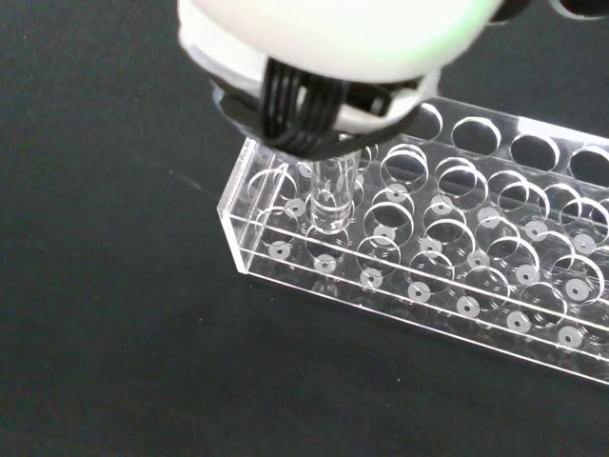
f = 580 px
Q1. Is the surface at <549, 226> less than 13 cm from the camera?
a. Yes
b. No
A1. b

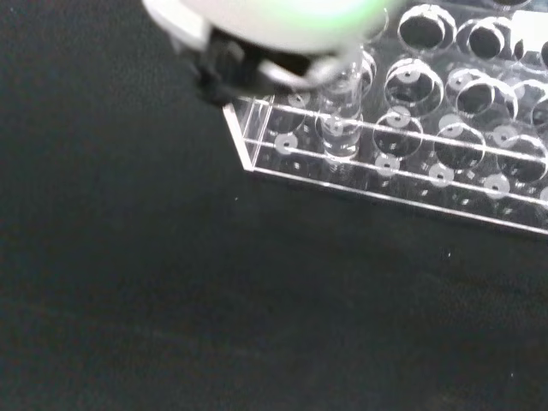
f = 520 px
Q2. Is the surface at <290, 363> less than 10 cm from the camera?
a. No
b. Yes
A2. a

